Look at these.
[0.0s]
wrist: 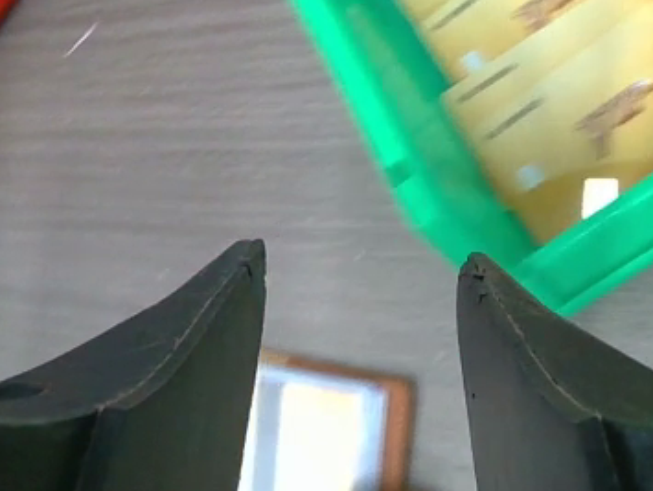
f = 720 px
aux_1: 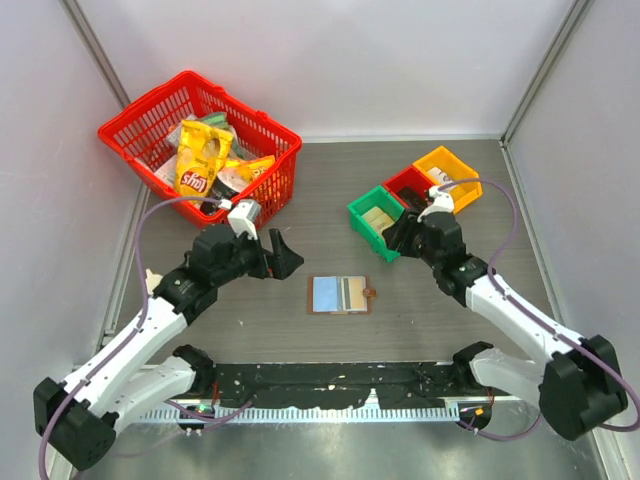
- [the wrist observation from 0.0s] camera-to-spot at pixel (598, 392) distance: 76 mm.
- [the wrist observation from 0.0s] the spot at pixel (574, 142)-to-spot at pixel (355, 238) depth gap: 52 mm.
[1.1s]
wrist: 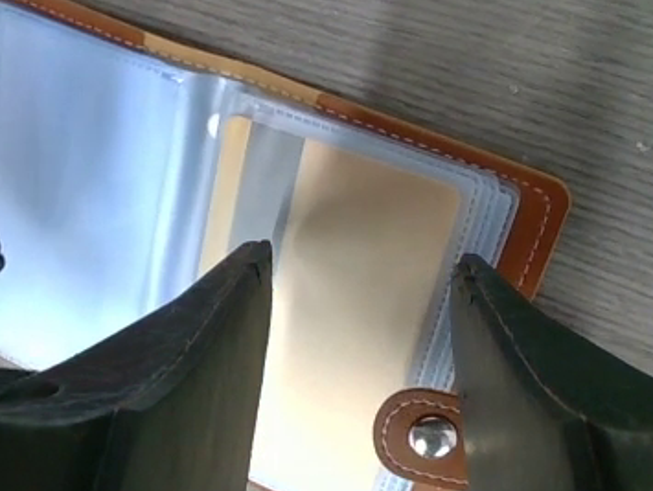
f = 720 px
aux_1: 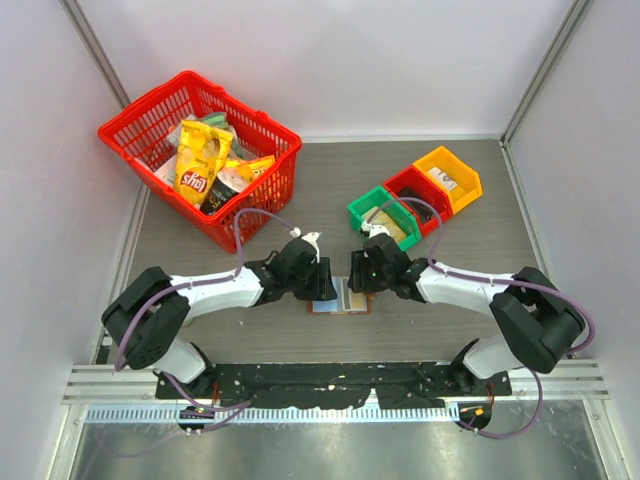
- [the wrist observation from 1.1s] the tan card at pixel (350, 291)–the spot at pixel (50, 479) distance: 114 mm.
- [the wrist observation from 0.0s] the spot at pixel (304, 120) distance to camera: 322 mm.
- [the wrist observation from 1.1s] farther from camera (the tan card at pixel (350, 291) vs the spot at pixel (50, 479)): The tan card at pixel (350, 291).
